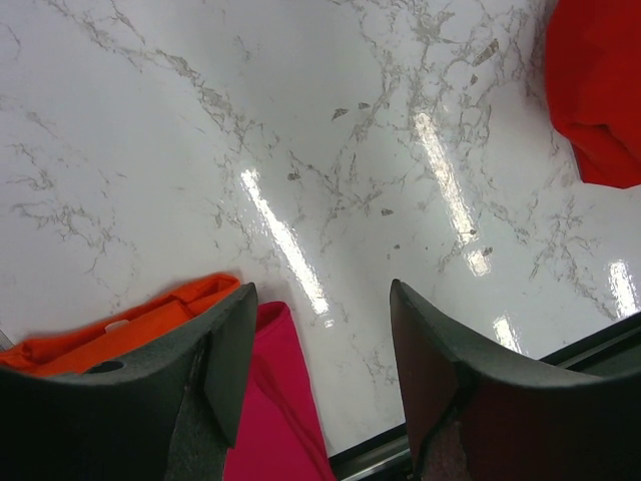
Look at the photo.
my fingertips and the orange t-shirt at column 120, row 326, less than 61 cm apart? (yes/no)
yes
